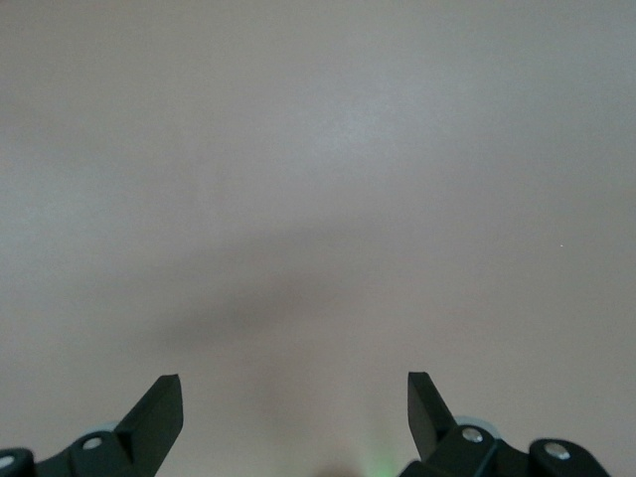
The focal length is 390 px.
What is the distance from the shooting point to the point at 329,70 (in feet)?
1.941

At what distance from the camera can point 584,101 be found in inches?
23.52

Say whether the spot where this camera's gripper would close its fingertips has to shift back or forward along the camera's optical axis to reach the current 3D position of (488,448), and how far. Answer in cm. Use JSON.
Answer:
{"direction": "back", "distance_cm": 6.5}

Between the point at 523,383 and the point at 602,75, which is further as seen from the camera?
the point at 523,383

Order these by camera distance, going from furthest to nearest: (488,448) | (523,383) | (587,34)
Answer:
(523,383) → (587,34) → (488,448)

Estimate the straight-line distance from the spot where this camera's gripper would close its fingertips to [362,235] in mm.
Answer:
483

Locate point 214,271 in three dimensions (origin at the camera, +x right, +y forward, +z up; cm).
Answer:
(-17.9, 64.8, -5.3)

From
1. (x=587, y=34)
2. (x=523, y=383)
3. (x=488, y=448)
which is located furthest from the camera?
(x=523, y=383)

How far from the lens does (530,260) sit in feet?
2.105

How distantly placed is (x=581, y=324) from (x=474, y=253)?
0.232 metres

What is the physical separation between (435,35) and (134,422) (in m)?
0.637

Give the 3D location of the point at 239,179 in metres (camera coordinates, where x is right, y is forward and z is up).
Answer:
(-0.130, 0.622, 0.098)

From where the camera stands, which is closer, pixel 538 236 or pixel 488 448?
pixel 488 448

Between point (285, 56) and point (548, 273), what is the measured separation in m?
0.557

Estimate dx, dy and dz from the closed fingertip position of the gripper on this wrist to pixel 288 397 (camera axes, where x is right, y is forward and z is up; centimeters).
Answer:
(-4.6, 52.3, -22.1)

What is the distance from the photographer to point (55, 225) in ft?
2.083

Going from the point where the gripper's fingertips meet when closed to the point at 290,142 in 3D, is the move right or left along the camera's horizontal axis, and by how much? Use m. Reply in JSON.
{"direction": "left", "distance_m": 0.037}

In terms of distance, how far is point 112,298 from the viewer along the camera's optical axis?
2.152 ft

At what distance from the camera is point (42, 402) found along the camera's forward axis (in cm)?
68.9

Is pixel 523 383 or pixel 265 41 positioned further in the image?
pixel 523 383

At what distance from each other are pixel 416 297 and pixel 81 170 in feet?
1.940

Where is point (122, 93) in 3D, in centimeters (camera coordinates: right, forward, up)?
(-31.1, 59.9, 23.0)

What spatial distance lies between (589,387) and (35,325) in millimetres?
985

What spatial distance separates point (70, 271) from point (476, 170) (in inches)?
27.46

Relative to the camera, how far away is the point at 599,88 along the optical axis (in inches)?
23.38

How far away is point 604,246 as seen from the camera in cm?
63.7

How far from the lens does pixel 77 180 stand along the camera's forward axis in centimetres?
62.2
